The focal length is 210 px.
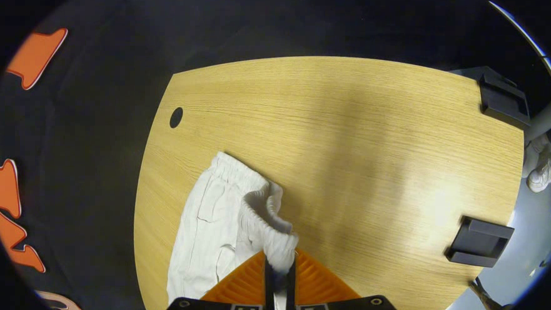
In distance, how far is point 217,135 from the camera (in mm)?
334

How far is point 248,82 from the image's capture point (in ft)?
1.066

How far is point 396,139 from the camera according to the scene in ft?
0.638

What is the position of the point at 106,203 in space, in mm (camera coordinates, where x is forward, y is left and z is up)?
(445, 510, -143)

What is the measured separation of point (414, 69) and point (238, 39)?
0.447 m

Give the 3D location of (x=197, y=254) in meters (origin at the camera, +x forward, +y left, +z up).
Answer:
(0.283, 0.128, -0.182)

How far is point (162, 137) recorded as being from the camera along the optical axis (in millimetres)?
463

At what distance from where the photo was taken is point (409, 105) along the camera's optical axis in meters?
0.192

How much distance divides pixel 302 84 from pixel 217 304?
28.3 cm

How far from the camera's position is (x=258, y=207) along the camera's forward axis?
0.154 m

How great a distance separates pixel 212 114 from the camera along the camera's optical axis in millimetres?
355

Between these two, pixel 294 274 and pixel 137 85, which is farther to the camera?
pixel 137 85

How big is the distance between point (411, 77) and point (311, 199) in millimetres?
211

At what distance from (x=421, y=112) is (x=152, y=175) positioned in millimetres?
563

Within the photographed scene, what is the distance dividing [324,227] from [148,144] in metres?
0.536

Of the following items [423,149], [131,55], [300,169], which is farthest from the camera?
[131,55]

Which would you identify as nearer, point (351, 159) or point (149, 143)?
point (351, 159)

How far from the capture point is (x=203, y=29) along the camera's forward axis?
51.2cm

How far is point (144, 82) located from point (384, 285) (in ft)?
2.367

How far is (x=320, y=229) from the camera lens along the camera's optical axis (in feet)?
0.701

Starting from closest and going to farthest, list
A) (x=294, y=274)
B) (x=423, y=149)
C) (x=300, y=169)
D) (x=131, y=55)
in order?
(x=294, y=274) < (x=423, y=149) < (x=300, y=169) < (x=131, y=55)

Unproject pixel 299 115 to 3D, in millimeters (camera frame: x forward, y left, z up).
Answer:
(261, -31, 58)

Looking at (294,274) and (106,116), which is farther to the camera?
(106,116)
